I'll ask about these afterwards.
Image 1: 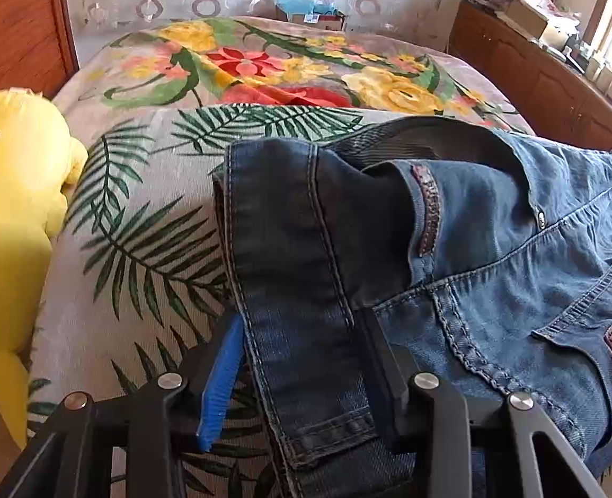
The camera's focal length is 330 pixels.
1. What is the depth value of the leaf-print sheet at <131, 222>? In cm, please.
16.7
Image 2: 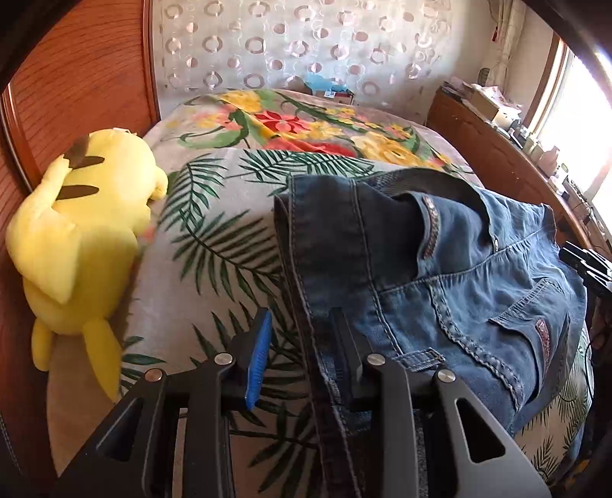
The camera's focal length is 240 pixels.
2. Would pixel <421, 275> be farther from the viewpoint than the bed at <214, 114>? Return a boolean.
False
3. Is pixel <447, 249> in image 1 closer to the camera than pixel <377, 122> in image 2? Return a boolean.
True
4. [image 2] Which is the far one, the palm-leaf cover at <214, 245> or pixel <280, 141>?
pixel <280, 141>
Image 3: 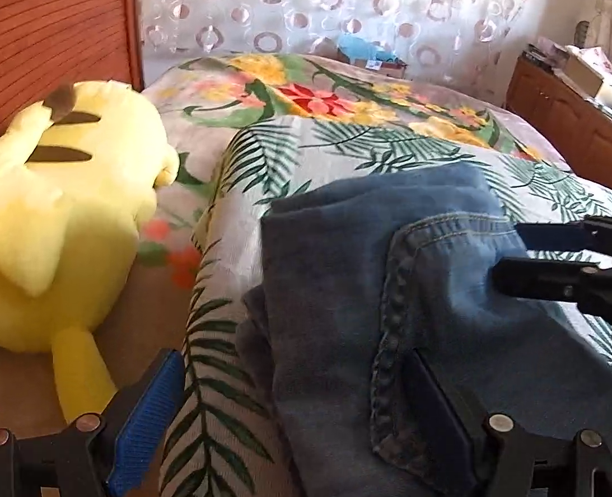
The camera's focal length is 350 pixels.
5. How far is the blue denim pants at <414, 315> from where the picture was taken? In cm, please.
11.1
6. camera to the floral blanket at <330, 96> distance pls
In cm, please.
101.6
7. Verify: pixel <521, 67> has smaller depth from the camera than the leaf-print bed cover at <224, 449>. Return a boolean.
False
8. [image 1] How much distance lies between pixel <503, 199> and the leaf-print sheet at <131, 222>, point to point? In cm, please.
20.0
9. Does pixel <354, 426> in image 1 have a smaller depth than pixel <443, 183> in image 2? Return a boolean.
True
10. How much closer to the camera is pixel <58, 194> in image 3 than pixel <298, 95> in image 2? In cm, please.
72.9
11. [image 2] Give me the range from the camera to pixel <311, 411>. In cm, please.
11.2
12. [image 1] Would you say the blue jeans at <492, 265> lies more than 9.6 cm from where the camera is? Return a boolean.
True
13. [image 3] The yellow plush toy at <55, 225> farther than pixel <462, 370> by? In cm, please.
15.5
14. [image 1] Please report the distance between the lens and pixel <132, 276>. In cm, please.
15.0
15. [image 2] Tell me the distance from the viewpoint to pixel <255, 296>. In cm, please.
14.8
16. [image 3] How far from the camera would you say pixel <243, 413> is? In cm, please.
12.9
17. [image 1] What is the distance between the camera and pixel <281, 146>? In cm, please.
14.3
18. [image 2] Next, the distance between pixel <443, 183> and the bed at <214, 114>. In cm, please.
88.2
